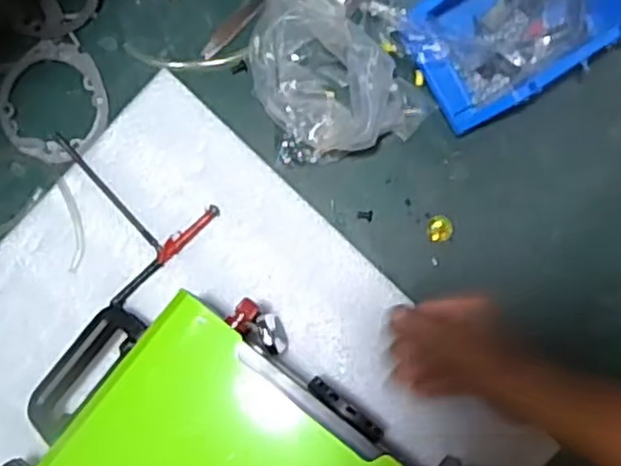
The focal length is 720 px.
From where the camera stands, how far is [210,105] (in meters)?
0.683

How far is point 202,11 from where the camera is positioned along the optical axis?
704 mm

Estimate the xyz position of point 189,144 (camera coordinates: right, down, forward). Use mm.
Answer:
(-112, -78, 676)

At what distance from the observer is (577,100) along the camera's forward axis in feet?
2.279

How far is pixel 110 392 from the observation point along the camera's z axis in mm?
503

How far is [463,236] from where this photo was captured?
2.236 feet

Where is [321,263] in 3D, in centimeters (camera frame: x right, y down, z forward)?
(0.9, 3.1, 66.6)

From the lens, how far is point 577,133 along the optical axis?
0.693 meters

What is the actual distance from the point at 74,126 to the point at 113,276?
0.145 metres

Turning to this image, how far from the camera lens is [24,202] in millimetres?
680

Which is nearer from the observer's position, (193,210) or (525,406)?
(525,406)

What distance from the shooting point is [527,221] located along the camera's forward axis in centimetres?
68.5

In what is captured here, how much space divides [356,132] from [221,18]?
0.197m

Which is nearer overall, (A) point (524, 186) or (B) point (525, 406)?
(B) point (525, 406)

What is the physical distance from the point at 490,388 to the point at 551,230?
22.2cm

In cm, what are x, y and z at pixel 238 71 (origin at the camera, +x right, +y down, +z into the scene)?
(-6.8, -14.6, 69.6)

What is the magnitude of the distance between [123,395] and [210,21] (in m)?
0.374

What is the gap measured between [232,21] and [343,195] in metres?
0.194

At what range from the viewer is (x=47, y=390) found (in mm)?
588

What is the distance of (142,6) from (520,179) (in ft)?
1.265
